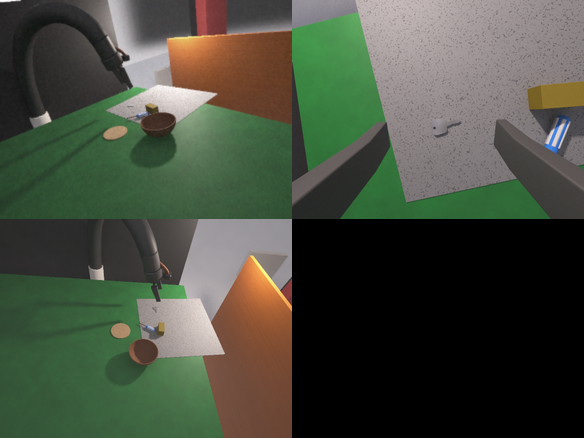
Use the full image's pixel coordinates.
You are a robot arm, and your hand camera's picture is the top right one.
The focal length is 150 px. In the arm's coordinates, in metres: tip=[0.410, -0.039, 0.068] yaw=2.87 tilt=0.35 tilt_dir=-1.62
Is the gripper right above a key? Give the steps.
Key: pixel (441, 125)
Where the gripper would land: (446, 123)
Offset right in the picture ≈ -0.007 m
Offset up in the picture ≈ -0.003 m
Picture right, in the arm's axes = (cos(yaw), sin(yaw)) = (cos(2.87), sin(2.87)) = (-0.963, 0.268)
Picture up, in the arm's axes = (-sin(yaw), cos(yaw)) = (-0.268, -0.963)
Move = offset right × picture right + offset up × picture up = -0.007 × (-0.963, 0.268) + (-0.003) × (-0.268, -0.963) = (0.008, 0.001) m
New position = tip + move = (0.410, -0.039) + (0.008, 0.001) = (0.418, -0.038) m
Distance to move = √(0.008² + 0.001²) = 0.008 m
Lined up (within 0.02 m)? 0.008 < 0.02, so yes
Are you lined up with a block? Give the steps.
Block: pixel (556, 96)
Where the gripper would land: (446, 123)
Offset right in the picture ≈ 0.130 m
Offset up in the picture ≈ 0.032 m
Picture right, in the arm's axes = (cos(yaw), sin(yaw)) = (cos(2.87), sin(2.87)) = (-0.963, 0.268)
Picture up, in the arm's axes = (-sin(yaw), cos(yaw)) = (-0.268, -0.963)
Move = offset right × picture right + offset up × picture up = 0.130 × (-0.963, 0.268) + 0.032 × (-0.268, -0.963) = (-0.134, 0.004) m
New position = tip + move = (0.410, -0.039) + (-0.134, 0.004) = (0.276, -0.035) m
Distance to move = √((-0.134)² + 0.004²) = 0.134 m
Lined up (within 0.02 m)? 0.134 ≥ 0.02, so no
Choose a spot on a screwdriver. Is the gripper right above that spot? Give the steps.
Screwdriver: pixel (557, 133)
Where the gripper would land: (446, 123)
Offset right in the picture ≈ 0.141 m
Offset up in the picture ≈ -0.014 m
Picture right, in the arm's axes = (cos(yaw), sin(yaw)) = (cos(2.87), sin(2.87)) = (-0.963, 0.268)
Picture up, in the arm's axes = (-sin(yaw), cos(yaw)) = (-0.268, -0.963)
Move = offset right × picture right + offset up × picture up = 0.141 × (-0.963, 0.268) + (-0.014) × (-0.268, -0.963) = (-0.132, 0.051) m
New position = tip + move = (0.410, -0.039) + (-0.132, 0.051) = (0.278, 0.012) m
Distance to move = √((-0.132)² + 0.051²) = 0.142 m
Lined up (within 0.02 m)? 0.142 ≥ 0.02, so no
